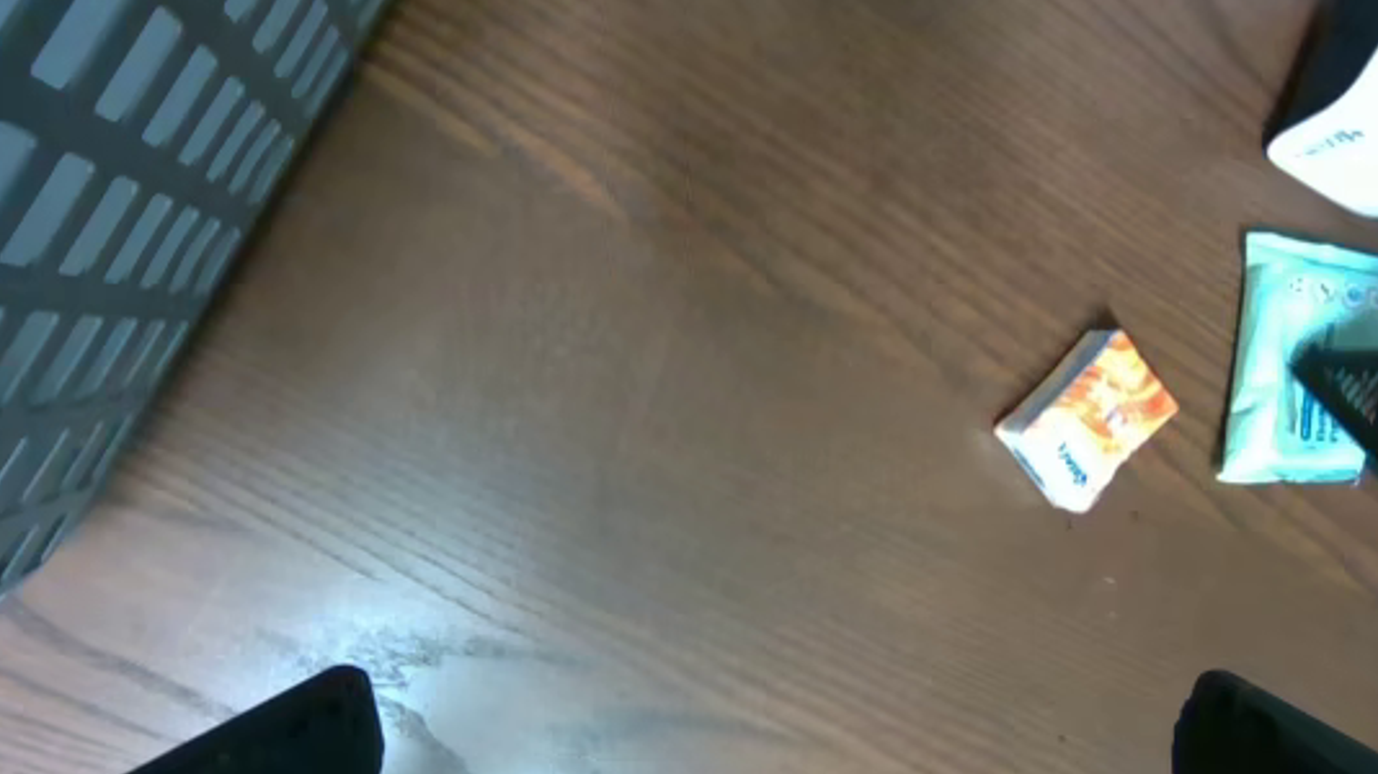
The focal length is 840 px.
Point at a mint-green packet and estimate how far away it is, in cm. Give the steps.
Position in the image: (1314, 285)
Endpoints: (1282, 481), (1324, 247)
Span in the image = √((1324 − 1282)² + (481 − 247)²) = 238 px
True span ≈ 12.9 cm
Depth = focal length × true span ÷ span in the image = 840 × 12.9 ÷ 238 = 45.5 cm
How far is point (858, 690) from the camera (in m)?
0.40
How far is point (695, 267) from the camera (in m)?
0.37
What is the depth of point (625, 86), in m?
0.36
